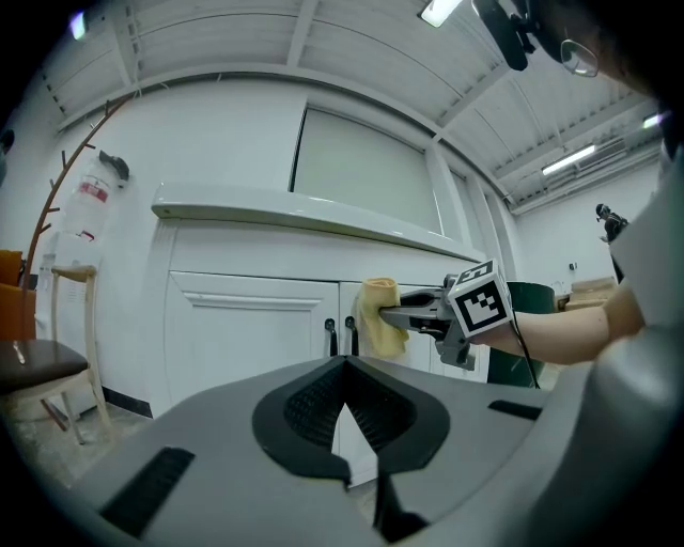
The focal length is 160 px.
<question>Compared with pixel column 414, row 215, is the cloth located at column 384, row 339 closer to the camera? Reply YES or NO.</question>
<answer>YES</answer>
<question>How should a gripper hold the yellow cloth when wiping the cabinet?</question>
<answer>Pinch it firmly through its folds and press it lightly against the surface while wiping.</answer>
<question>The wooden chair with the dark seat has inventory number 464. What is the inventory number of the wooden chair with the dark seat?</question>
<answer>Number 464</answer>
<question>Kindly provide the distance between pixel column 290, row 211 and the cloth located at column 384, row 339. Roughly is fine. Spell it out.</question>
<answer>Twenty-eight centimetres</answer>
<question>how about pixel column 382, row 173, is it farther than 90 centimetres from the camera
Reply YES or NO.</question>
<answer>YES</answer>
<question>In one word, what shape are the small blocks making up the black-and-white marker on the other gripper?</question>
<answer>Square</answer>
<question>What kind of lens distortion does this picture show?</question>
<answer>Strong fisheye curvature</answer>
